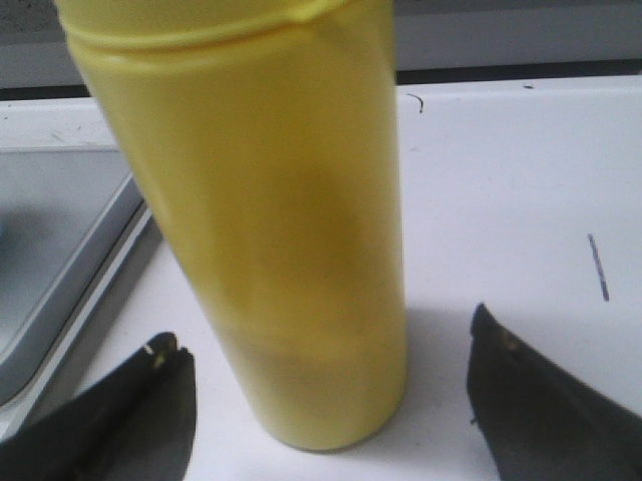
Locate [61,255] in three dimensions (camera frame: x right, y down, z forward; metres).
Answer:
(-0.109, 0.011, 0.211)

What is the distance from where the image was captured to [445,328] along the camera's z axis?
0.651 feet

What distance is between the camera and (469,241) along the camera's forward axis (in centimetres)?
23.2

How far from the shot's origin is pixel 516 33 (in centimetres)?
31.1

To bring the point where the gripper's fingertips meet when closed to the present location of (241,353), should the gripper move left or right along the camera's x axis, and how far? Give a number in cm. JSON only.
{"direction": "left", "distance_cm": 2.5}

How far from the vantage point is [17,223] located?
23.1 cm

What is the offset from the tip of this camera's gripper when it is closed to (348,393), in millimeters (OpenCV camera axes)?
(6, 17, 32)

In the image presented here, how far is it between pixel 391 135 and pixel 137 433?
0.078m

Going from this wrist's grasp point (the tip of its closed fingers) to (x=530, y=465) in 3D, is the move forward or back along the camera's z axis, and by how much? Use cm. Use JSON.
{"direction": "back", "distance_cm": 3.0}

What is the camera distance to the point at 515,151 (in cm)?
27.8

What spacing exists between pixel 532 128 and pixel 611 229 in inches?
3.53

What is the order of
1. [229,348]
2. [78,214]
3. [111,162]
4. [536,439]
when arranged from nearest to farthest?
[536,439]
[229,348]
[78,214]
[111,162]

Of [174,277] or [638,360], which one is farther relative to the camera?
[174,277]

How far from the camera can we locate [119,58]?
0.257ft

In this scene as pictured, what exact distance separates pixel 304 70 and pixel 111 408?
0.063 meters

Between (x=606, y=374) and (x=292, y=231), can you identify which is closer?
(x=292, y=231)

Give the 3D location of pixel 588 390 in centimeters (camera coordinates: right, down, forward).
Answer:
(4.5, 2.7, 8.3)

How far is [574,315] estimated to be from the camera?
195mm

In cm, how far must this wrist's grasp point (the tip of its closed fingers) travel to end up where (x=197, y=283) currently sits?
3.9

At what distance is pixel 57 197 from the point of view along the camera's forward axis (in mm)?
243

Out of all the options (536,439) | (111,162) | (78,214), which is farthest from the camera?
(111,162)

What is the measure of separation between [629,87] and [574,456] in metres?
0.306

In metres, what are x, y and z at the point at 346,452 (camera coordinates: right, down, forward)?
(0.010, 0.075, 0.167)

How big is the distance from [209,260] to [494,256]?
15.3cm

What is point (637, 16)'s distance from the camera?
0.962 feet

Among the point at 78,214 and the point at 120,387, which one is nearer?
the point at 120,387

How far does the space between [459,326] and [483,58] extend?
0.672ft
